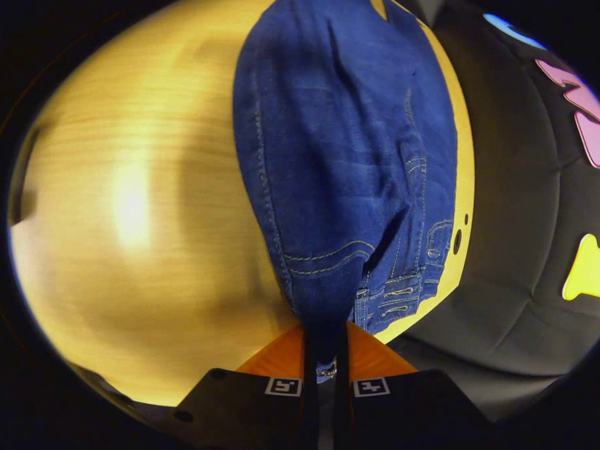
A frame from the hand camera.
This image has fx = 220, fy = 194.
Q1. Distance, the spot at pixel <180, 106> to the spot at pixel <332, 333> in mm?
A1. roughly 187 mm

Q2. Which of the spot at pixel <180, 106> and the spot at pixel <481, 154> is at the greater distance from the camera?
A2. The more distant is the spot at pixel <481, 154>.

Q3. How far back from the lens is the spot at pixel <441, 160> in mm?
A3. Looks like 239 mm.

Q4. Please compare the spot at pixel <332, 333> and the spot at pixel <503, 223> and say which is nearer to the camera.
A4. the spot at pixel <332, 333>

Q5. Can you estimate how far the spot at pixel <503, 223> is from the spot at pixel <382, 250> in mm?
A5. They're about 482 mm apart.

